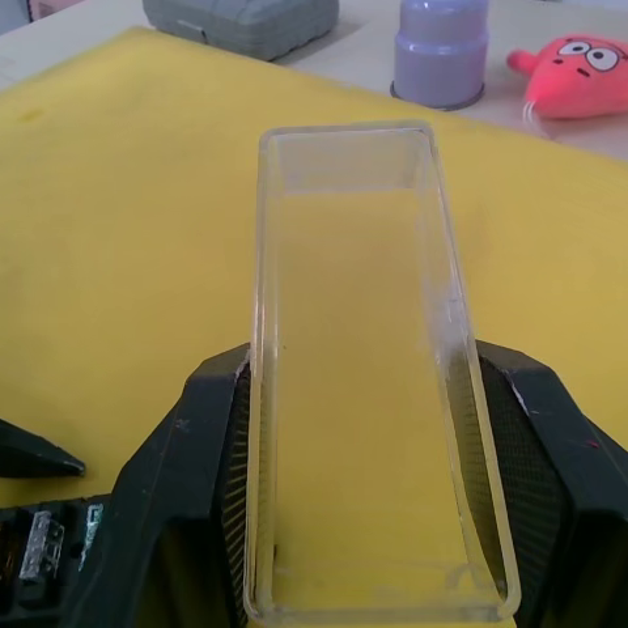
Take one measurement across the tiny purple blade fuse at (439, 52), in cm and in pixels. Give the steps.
Physical span ≈ 7.1 cm
Endpoints: (396, 49), (484, 56)
Apparent span = √((484 - 396)² + (56 - 49)²) = 88 px
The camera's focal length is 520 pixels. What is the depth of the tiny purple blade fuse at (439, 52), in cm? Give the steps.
Distance = focal length × physical span / apparent span = 520 × 7.1 / 88 = 42.0 cm
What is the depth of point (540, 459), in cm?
6.3
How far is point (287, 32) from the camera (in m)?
0.491
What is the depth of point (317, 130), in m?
0.115
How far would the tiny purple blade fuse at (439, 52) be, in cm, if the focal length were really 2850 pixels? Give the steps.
Distance = focal length × physical span / apparent span = 2850 × 7.1 / 88 = 229.9 cm
